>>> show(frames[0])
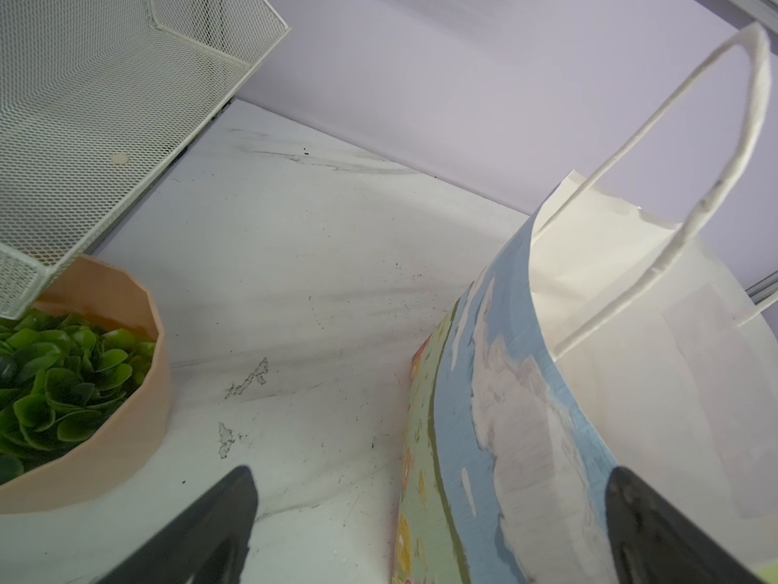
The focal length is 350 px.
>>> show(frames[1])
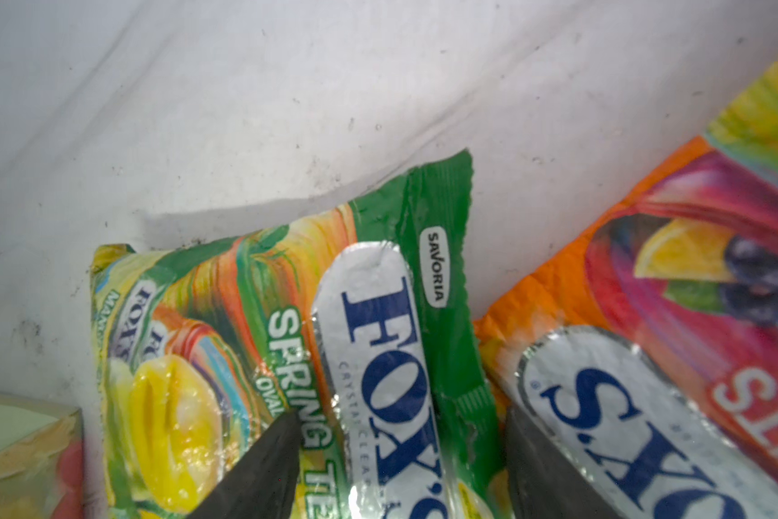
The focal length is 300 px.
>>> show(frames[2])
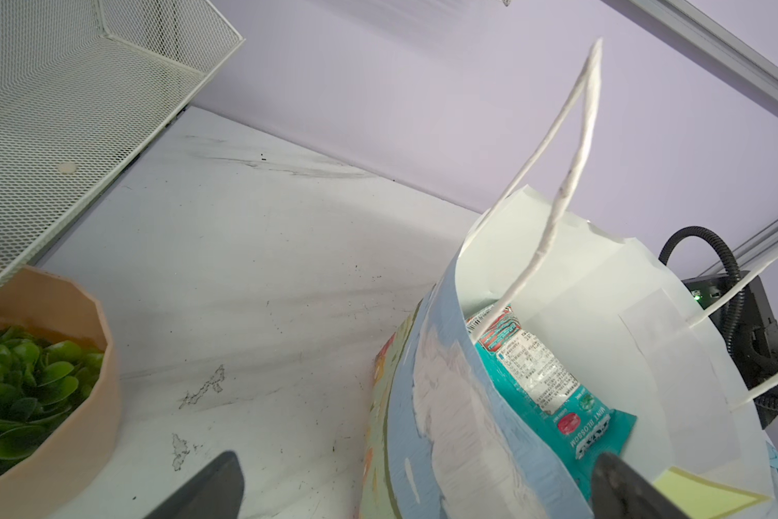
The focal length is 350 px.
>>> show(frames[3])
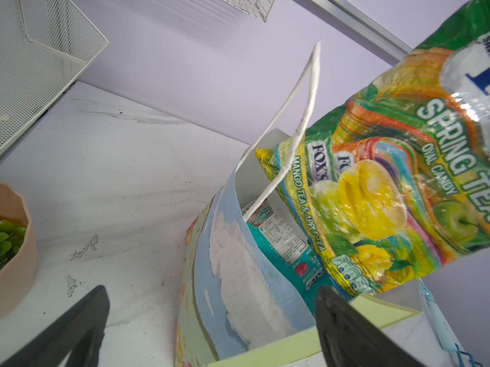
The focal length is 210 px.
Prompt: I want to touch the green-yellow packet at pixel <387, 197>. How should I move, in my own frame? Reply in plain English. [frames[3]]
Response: 111 millimetres right, 19 millimetres up and 51 millimetres forward, relative to the hand.

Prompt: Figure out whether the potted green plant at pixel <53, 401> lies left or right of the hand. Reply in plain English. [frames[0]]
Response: left

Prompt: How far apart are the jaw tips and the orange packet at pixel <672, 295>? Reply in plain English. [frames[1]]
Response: Roughly 80 millimetres.

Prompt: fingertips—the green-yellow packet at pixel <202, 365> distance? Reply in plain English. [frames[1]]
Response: Around 62 millimetres to the green-yellow packet at pixel <202, 365>.

